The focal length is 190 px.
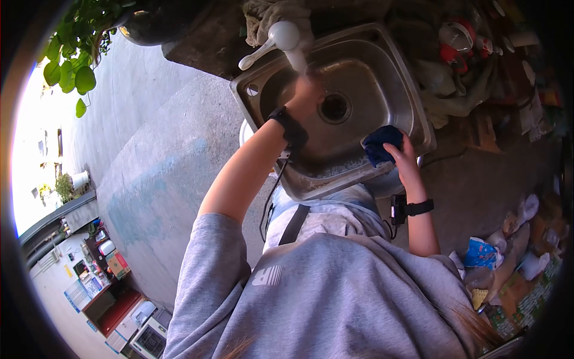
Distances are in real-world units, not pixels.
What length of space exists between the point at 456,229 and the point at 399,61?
77.73 inches

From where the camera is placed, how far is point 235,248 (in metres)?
0.21

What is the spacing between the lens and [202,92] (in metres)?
1.38

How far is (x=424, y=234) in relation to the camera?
0.29 m

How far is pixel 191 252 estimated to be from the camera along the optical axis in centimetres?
17.8

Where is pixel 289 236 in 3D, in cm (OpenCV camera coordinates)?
(-1.1, 12.9, 38.9)

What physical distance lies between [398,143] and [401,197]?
118mm

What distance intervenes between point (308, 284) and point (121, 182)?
3.25 m

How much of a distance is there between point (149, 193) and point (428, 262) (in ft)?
8.11

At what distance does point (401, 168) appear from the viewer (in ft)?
1.08

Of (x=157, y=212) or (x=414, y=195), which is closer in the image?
(x=414, y=195)

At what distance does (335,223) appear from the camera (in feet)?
1.27

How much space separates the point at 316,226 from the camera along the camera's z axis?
396 millimetres

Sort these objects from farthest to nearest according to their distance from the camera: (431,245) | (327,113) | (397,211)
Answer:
1. (327,113)
2. (397,211)
3. (431,245)

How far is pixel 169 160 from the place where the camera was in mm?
1540

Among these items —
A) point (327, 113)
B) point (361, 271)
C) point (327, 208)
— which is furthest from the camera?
point (327, 113)

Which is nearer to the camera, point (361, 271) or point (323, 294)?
point (323, 294)

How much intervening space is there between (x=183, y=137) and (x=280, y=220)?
1465 mm

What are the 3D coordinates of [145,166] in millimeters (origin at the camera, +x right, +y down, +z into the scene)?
(-1774, -127, 1659)

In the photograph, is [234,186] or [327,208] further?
[327,208]

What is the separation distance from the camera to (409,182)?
0.32 m

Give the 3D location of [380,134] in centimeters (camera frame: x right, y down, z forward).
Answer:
(18.3, -9.2, 35.8)

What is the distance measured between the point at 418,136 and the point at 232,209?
1.558 feet
